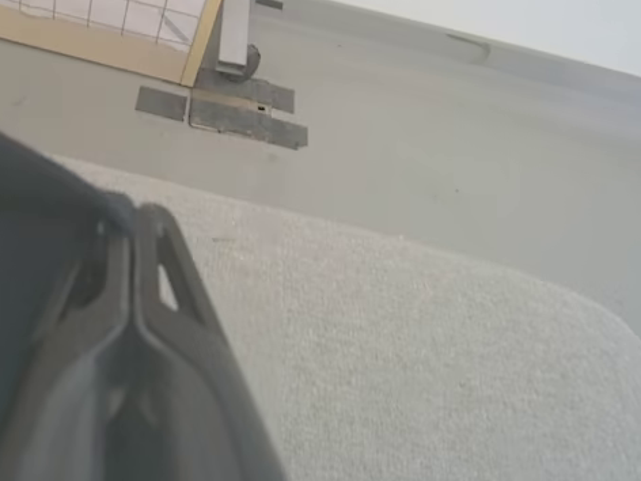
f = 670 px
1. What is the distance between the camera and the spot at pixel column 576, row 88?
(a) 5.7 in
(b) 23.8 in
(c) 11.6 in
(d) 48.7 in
d
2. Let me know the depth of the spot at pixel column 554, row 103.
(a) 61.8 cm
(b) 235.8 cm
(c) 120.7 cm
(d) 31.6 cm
c
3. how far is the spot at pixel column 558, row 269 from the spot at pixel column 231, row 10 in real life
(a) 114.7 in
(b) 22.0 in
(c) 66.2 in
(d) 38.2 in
b
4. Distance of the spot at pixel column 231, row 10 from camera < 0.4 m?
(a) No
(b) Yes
a
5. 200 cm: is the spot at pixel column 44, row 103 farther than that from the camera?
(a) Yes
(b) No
b
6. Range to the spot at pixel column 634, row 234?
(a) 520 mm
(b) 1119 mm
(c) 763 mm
b
